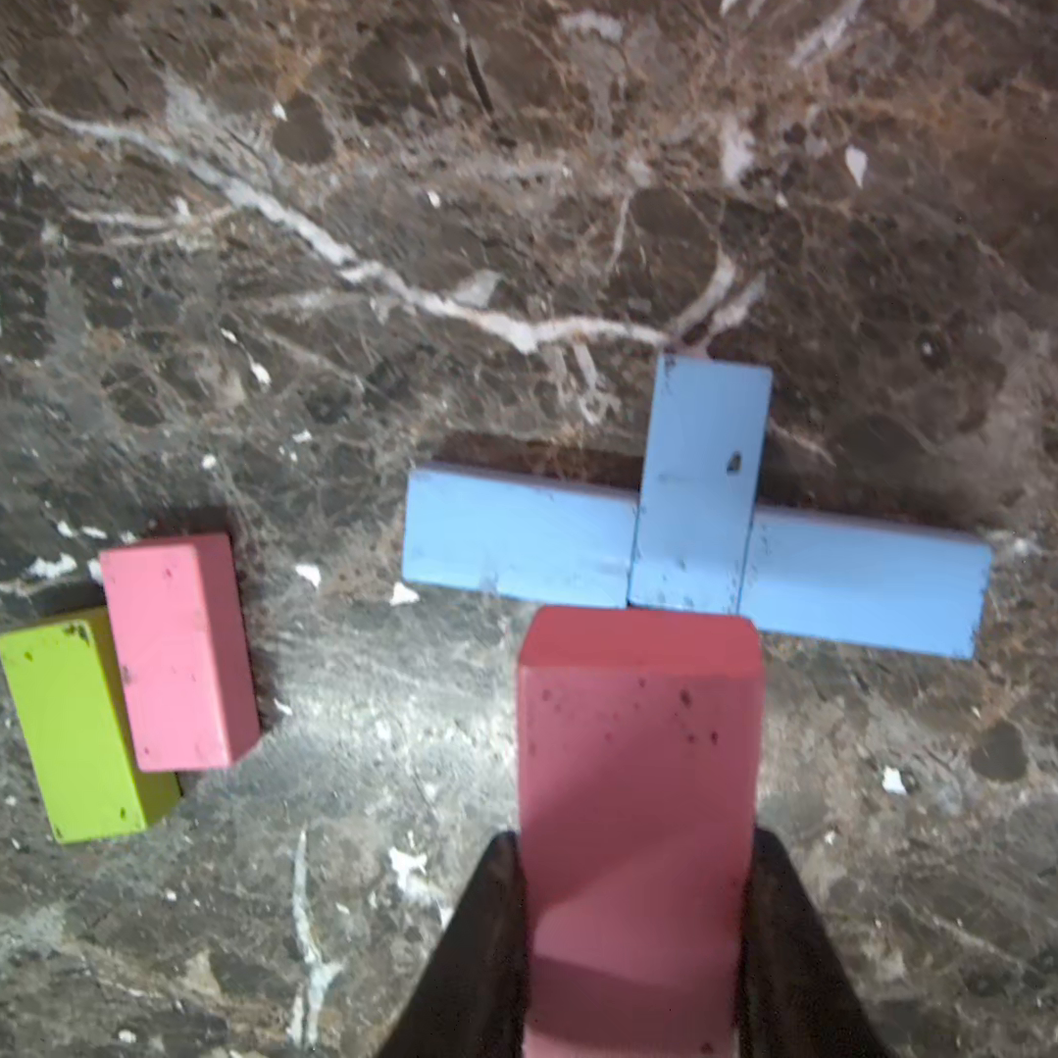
Input: Taking x to grow rightward, would the offset dx = x_centre - x_object for the pink block @ <171, 585> be negative or positive?
Output: positive
Input: If this image were displayed normally, would the lime green block @ <106, 798> show up on the left or right half?
Output: left
Input: With x increasing toward the image's left edge, which of the light blue block @ <707, 398> or the lime green block @ <106, 798> has the smaller x?
Output: the light blue block
Input: Suppose the image is mirrored top-to-bottom; is the lime green block @ <106, 798> then positioned higher in it than the light blue block @ <707, 398>?
Output: yes
Input: To carry something from the pink block @ <171, 585> over to the light blue block @ <707, 398>, which direction in the camera image does the arm travel, right or left?
Output: right
